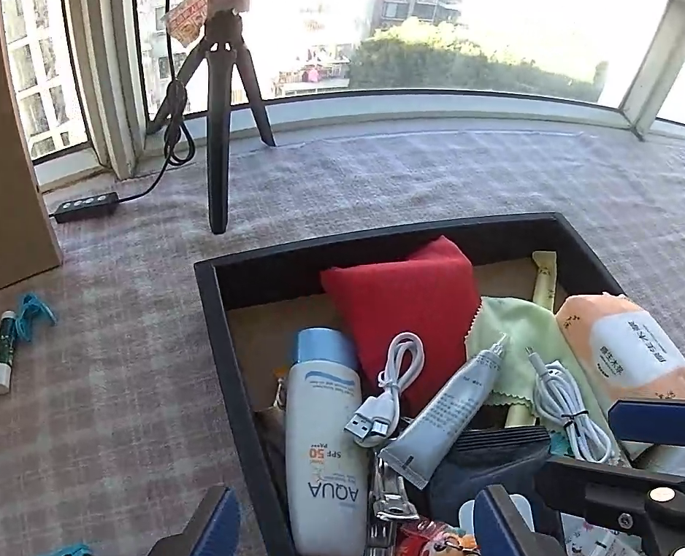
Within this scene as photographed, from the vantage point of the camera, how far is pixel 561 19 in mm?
547

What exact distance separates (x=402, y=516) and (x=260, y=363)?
141 mm

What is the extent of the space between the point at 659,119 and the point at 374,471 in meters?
1.024

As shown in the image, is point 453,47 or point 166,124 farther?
point 453,47

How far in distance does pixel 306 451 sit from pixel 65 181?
39.4 cm

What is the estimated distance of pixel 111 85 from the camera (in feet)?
1.148

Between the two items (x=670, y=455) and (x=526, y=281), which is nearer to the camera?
(x=670, y=455)

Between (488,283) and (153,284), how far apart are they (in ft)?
0.889

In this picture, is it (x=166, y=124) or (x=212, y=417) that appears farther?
(x=166, y=124)

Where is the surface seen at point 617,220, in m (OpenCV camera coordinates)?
(0.334, -0.087, 0.478)

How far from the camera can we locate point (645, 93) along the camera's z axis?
66.0 centimetres

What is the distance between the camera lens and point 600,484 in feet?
0.364

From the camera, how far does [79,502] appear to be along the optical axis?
0.696 feet

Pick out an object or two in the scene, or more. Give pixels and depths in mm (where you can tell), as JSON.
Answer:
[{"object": "white coiled cable", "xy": [387, 391]}, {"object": "glue stick", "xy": [4, 347], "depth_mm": 265}, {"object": "grey tube", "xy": [449, 409], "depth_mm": 221}, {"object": "black tray", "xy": [248, 384]}, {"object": "sunscreen bottle", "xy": [325, 442], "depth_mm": 217}]

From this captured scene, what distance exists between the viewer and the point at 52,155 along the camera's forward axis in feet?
1.350

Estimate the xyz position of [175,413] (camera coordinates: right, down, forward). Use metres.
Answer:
(-0.107, 0.082, 0.261)

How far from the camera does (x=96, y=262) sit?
34.3 cm

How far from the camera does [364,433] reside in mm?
215
